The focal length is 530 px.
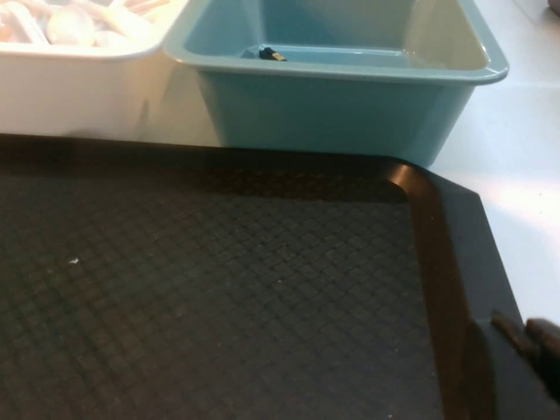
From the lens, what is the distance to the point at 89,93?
0.406 m

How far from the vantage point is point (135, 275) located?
0.328 metres

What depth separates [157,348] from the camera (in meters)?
0.284

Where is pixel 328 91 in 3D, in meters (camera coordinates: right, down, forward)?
(0.034, -0.083, 0.371)

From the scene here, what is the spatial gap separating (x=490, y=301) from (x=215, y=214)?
191 mm

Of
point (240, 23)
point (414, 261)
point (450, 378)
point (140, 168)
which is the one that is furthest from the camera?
point (240, 23)

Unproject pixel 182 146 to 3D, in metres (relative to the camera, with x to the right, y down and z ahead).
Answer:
(-0.077, -0.050, 0.428)

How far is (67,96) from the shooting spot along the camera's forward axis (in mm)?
410

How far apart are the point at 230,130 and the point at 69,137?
0.129 meters

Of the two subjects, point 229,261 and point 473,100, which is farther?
point 473,100

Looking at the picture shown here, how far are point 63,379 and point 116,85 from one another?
8.55 inches

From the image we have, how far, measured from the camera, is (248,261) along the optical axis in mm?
337

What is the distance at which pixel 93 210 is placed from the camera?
1.246 feet

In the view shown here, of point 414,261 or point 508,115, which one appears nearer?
point 414,261

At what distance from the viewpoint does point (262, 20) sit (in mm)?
587

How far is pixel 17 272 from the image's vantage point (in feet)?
1.088

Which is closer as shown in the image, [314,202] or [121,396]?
[121,396]

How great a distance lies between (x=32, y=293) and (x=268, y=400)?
0.513 feet

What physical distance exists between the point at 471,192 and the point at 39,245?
28.6 centimetres

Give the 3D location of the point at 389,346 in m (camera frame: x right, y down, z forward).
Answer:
(0.059, 0.074, 0.281)

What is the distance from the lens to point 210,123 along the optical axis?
0.478 metres

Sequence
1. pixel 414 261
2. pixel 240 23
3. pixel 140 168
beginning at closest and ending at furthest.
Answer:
pixel 414 261 → pixel 140 168 → pixel 240 23

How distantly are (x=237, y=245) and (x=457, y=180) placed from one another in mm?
187
